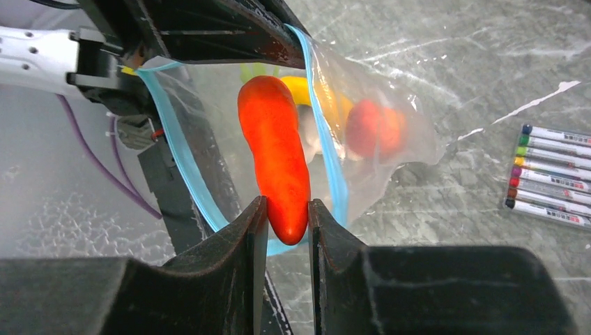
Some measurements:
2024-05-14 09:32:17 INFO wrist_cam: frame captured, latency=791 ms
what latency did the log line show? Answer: 791 ms
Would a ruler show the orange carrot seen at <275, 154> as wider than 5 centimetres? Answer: no
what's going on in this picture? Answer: a black gripper is holding an orange-red toy carrot by a clear, blue-edged bag with other colorful items inside, while another robot arm reaches in at the bag and some markers lie on a grey marbled surface.
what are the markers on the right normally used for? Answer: writing or drawing
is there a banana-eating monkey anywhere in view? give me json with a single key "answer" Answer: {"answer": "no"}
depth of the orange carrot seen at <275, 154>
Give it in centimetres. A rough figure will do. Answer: roughly 15 centimetres
